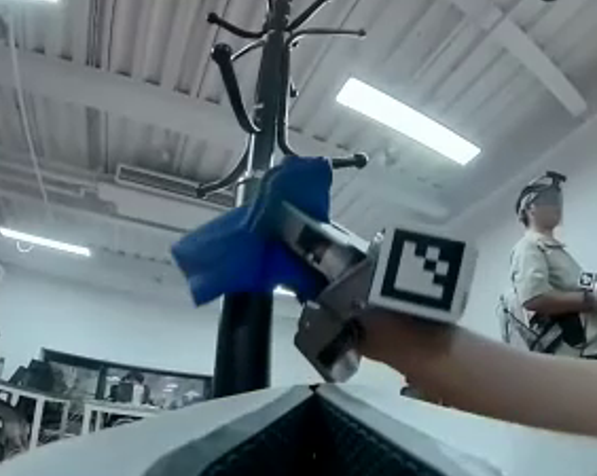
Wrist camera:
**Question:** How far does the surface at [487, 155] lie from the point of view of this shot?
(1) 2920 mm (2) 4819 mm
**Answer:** (1) 2920 mm

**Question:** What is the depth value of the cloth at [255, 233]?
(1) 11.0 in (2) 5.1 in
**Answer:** (1) 11.0 in

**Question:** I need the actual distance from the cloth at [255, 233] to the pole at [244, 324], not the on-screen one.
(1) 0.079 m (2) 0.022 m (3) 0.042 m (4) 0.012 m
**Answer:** (1) 0.079 m

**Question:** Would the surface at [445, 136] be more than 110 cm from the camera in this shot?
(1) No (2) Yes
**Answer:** (2) Yes

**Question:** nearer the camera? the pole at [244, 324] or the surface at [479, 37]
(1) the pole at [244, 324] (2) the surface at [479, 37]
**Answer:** (1) the pole at [244, 324]

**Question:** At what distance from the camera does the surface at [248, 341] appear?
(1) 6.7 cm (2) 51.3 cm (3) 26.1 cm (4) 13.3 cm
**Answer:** (3) 26.1 cm

